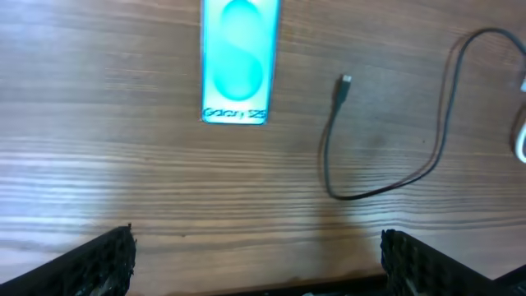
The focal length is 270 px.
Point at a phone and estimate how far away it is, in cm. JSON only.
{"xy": [240, 20], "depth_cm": 25.0}
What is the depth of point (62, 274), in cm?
6.3
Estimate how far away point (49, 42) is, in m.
0.23
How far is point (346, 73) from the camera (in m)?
0.30
